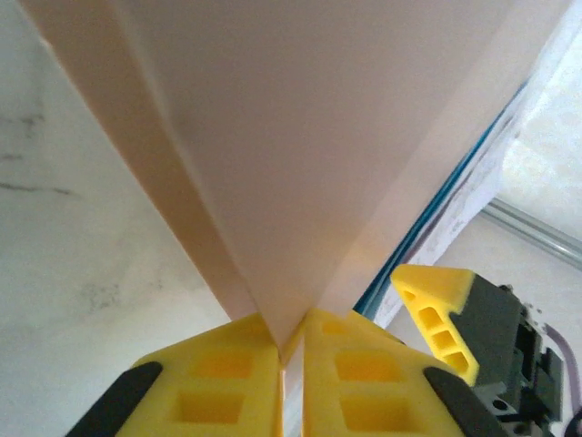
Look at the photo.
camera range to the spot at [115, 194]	6.2 cm
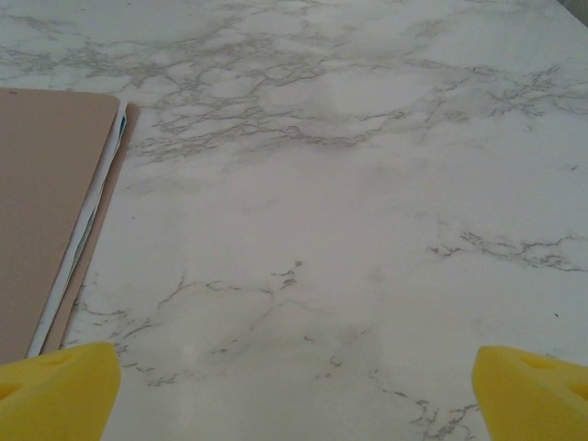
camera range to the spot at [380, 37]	29.6 cm
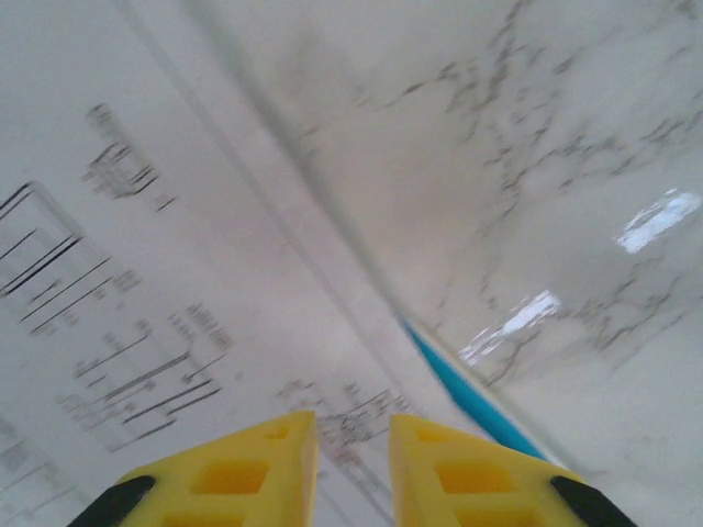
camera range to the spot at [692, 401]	12.2 cm
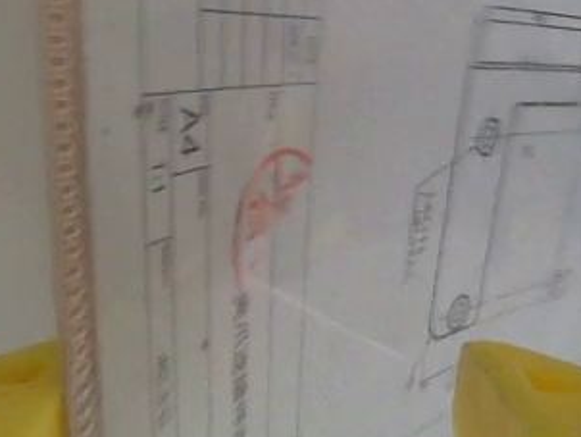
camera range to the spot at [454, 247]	17.4 cm
